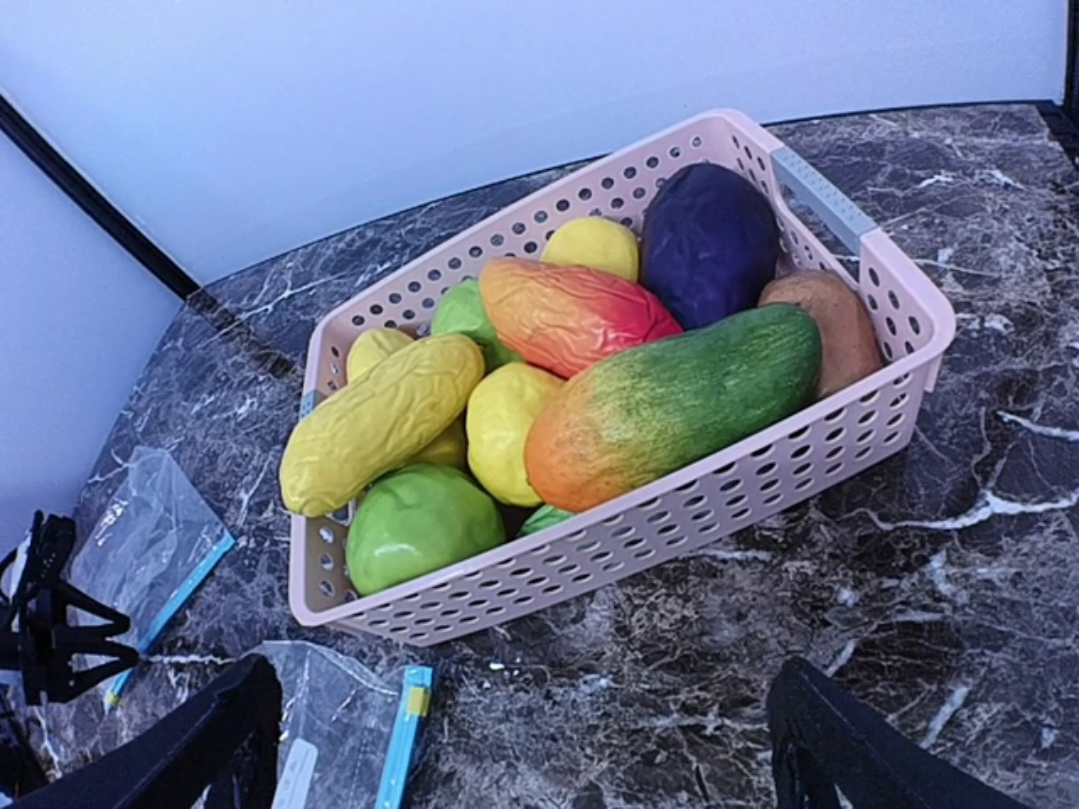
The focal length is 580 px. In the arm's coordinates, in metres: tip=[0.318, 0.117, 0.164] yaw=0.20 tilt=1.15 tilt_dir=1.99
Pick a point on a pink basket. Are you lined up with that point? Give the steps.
Pink basket: pixel (860, 425)
Spot straight below the gripper: (695, 737)
Offset right in the image ≈ 0.090 m
Offset up in the image ≈ 0.096 m
Image right, in the arm's axes = (cos(yaw), sin(yaw)) = (cos(0.20), sin(0.20)) = (0.980, 0.199)
Image up, in the arm's axes = (-sin(yaw), cos(yaw)) = (-0.199, 0.980)
Move = offset right · image right + offset up · image up = 0.090 · (0.980, 0.199) + 0.096 · (-0.199, 0.980) = (0.069, 0.112) m
Target = tip + move = (0.318, 0.117) + (0.069, 0.112) = (0.387, 0.229) m
Distance to move = √(0.069² + 0.112²) = 0.132 m
Lined up (within 0.02 m)? 0.132 ≥ 0.02, so no
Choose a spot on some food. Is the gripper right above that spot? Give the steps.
Food: pixel (661, 405)
Spot straight below the gripper: (695, 737)
Offset right in the image ≈ 0.021 m (as if seen from straight overhead; perspective puts the point's pixel left of the landing spot)
Offset up in the image ≈ 0.098 m
Image right, in the arm's axes = (cos(yaw), sin(yaw)) = (cos(0.20), sin(0.20)) = (0.980, 0.199)
Image up, in the arm's axes = (-sin(yaw), cos(yaw)) = (-0.199, 0.980)
Move = offset right · image right + offset up · image up = 0.021 · (0.980, 0.199) + 0.098 · (-0.199, 0.980) = (0.001, 0.100) m
Target = tip + move = (0.318, 0.117) + (0.001, 0.100) = (0.319, 0.217) m
Distance to move = √(0.001² + 0.100²) = 0.100 m
Lined up (within 0.02 m)? 0.100 ≥ 0.02, so no
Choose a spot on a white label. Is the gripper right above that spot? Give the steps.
White label: pixel (294, 784)
Spot straight below the gripper: (695, 737)
Offset right in the image ≈ -0.196 m
Offset up in the image ≈ -0.028 m
Image right, in the arm's axes = (cos(yaw), sin(yaw)) = (cos(0.20), sin(0.20)) = (0.980, 0.199)
Image up, in the arm's axes = (-sin(yaw), cos(yaw)) = (-0.199, 0.980)
Move = offset right · image right + offset up · image up = -0.196 · (0.980, 0.199) + (-0.028) · (-0.199, 0.980) = (-0.187, -0.066) m
Target = tip + move = (0.318, 0.117) + (-0.187, -0.066) = (0.131, 0.051) m
Distance to move = √((-0.187)² + (-0.066)²) = 0.198 m
Lined up (within 0.02 m)? 0.198 ≥ 0.02, so no
